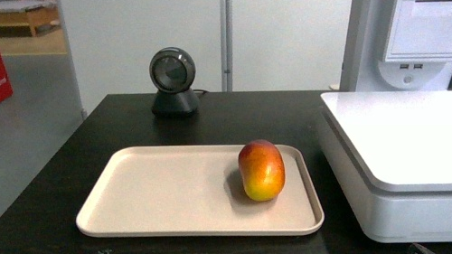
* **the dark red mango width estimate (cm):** 6
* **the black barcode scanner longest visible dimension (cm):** 13
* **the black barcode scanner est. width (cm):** 8
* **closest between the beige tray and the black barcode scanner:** beige tray
